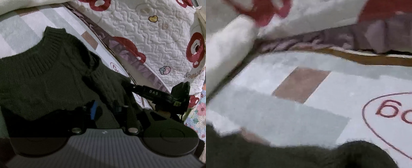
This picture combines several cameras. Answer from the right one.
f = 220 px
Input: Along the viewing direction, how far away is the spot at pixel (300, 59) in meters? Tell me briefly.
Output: The spot at pixel (300, 59) sits about 0.367m away.
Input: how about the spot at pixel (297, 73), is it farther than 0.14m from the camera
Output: yes
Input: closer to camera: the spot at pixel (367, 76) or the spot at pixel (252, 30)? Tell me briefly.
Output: The spot at pixel (367, 76) is nearer the lens.
